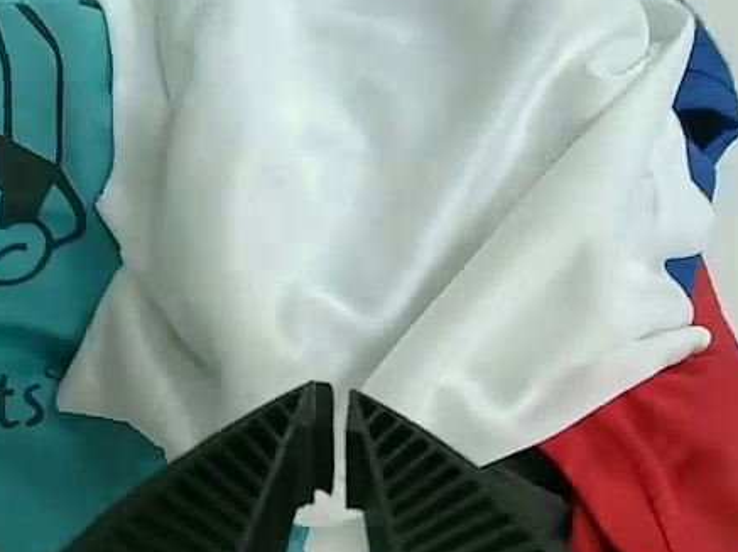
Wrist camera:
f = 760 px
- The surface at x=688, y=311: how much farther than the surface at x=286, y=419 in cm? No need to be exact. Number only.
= 14
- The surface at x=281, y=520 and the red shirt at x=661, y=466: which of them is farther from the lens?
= red shirt at x=661, y=466
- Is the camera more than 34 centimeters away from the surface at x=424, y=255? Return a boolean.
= False
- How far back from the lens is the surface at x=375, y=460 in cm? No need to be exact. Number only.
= 11
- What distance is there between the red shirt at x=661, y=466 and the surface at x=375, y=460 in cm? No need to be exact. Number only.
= 16
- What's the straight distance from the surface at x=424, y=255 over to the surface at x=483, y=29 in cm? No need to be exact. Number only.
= 8
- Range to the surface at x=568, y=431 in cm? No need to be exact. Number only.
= 24
